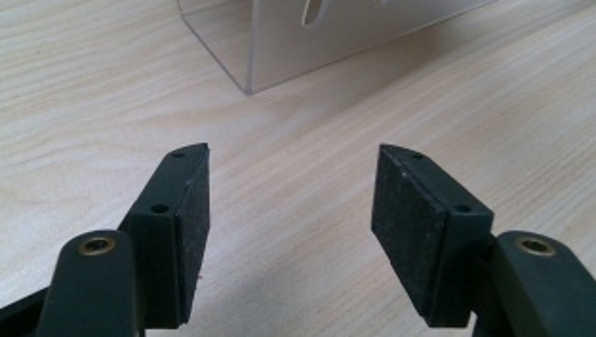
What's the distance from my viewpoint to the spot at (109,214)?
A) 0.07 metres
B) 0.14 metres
B

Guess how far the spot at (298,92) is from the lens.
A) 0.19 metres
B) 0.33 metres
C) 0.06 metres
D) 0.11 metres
A

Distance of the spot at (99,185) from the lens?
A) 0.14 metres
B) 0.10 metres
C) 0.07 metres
A

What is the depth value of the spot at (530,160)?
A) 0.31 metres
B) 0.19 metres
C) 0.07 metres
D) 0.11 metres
B

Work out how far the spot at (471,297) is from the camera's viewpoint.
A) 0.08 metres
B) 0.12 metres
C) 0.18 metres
A

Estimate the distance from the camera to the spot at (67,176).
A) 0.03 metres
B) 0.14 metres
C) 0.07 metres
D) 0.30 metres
B

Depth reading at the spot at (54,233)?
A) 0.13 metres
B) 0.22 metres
A

